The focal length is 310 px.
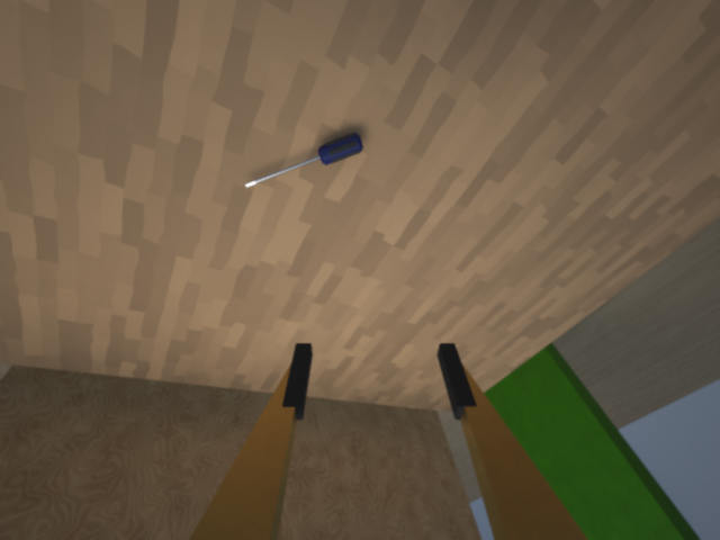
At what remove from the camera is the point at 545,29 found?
0.275 m

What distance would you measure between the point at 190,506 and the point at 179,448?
0.291 ft

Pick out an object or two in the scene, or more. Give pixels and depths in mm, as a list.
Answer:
- screwdriver (325, 154): 296 mm

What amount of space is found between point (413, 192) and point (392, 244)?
0.074m

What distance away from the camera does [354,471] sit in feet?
2.072

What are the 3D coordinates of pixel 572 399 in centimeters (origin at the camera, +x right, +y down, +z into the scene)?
(82.3, 50.4, 121.1)

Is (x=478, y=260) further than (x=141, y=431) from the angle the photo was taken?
No

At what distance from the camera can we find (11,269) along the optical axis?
0.340 meters

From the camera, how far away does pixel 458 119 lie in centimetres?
31.4

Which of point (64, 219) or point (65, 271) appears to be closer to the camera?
point (64, 219)

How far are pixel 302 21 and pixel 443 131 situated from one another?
0.159 metres

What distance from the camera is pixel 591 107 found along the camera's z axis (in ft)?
1.075

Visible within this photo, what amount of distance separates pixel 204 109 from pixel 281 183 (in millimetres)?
92

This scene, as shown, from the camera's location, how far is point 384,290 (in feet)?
1.501

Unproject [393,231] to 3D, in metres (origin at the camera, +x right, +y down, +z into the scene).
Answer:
(0.041, -0.048, 0.390)

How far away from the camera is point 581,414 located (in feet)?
3.844

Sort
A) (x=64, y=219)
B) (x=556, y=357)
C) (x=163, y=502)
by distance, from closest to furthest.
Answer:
(x=64, y=219)
(x=163, y=502)
(x=556, y=357)

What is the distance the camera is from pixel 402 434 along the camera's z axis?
75.2 cm
